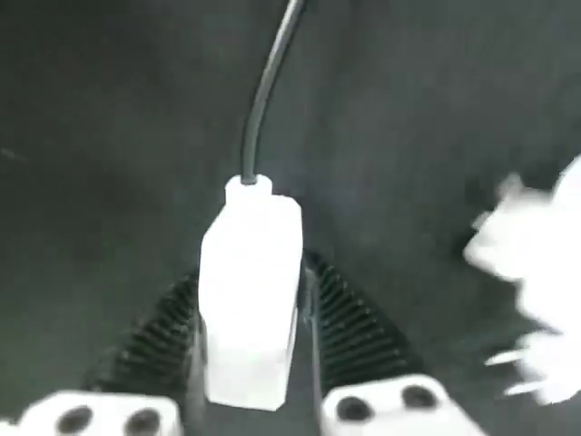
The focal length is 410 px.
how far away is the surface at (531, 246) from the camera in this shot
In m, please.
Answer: 0.13
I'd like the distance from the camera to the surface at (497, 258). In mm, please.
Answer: 135
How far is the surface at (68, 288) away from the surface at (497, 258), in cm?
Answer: 15
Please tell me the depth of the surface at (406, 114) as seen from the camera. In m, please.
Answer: 0.12
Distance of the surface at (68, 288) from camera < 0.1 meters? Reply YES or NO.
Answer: NO
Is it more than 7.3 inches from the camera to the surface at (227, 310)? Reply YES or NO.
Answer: NO
